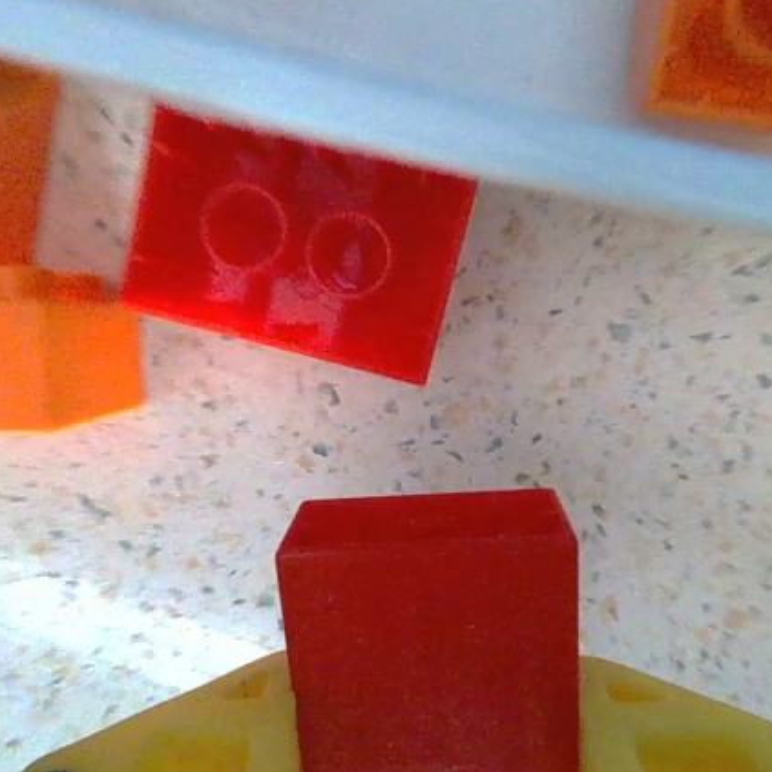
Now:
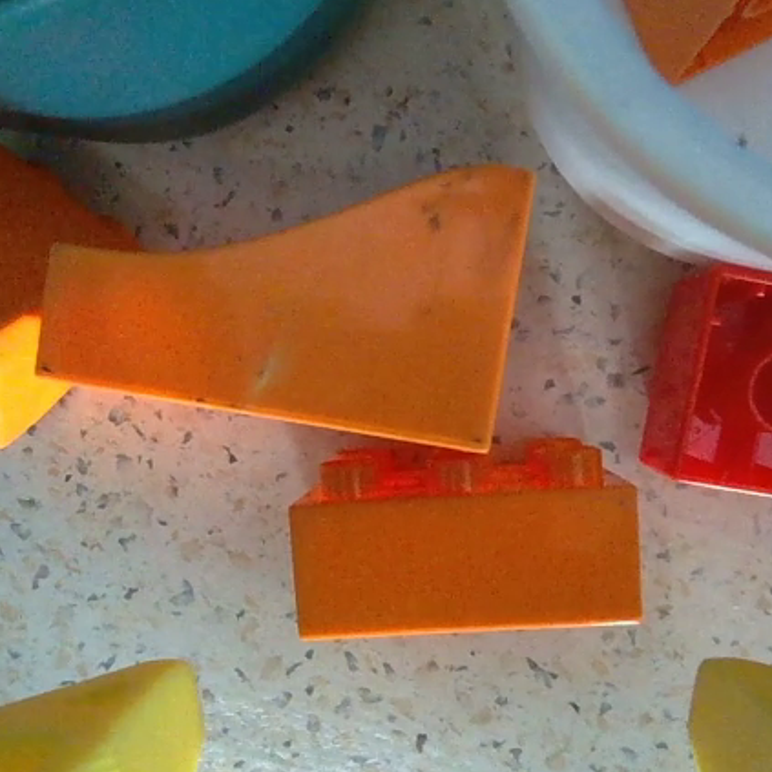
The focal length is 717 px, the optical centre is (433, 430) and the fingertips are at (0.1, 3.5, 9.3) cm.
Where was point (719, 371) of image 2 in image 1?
[171, 202]
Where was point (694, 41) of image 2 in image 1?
out of view
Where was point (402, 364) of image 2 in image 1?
out of view
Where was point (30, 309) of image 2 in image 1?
out of view
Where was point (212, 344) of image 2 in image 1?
out of view
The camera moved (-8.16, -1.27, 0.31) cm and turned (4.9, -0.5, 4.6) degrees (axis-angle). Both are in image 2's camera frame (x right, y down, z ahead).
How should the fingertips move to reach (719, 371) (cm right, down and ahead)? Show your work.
In image 1: (171, 202)
Lens distortion: small
With the camera's turn undone = (171, 202) rotated by (-4.9, 0.5, -4.6) degrees = (169, 289)
Disparity in x = 169 - 719 = -550 px
Pixels from centre = 169 - 433 = -264 px
Depth = (focal length * move right - pixels from centre * move ahead) / disparity = (717 * (-8.16) - (-264) * 0.31) / (-550) = (-5850.72 - (-81.84)) / (-550) = -5768.88 / (-550) = 10.5 cm
Right of the camera = (x - centre x) * depth / focal length = (719 - 433) * 10.5 / 717 = 4.2 cm
Down from the camera = (y - centre y) * depth / focal length = (371 - 430) * 10.5 / 717 = -0.9 cm
From the fingertips = (right, down, depth) - fingertips = (4.2, -0.9, 10.5) - (0.1, 3.5, 9.3) = (4.1, -4.4, 1.2) cm
Between the fingers? no
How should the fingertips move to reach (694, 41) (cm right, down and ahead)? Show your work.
In image 1: out of view, so can't triangulate
Estimated depth ≈ 10.4 cm
Right of the camera = (x - centre x) * depth / focal length = (694 - 433) * 10.4 / 717 = 3.8 cm
Down from the camera = (y - centre y) * depth / focal length = (41 - 430) * 10.4 / 717 = -5.6 cm
From the fingertips = (right, down, depth) - fingertips = (3.8, -5.6, 10.4) - (0.1, 3.5, 9.3) = (3.7, -9.1, 1.1) cm
Between the fingers? no
